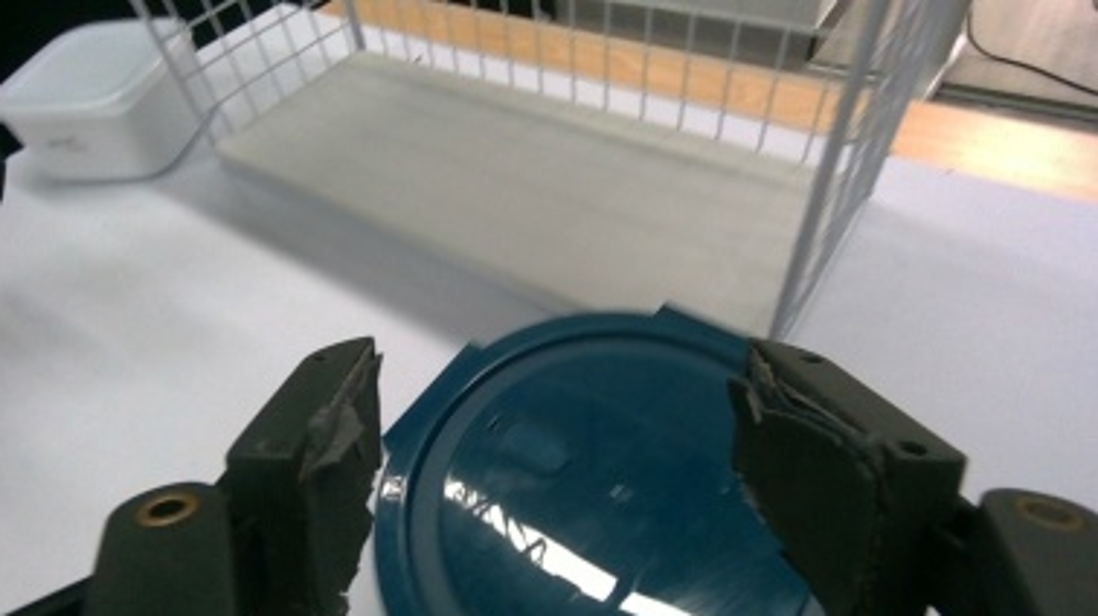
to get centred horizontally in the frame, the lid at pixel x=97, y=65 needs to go right.
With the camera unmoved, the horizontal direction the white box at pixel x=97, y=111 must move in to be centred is right.
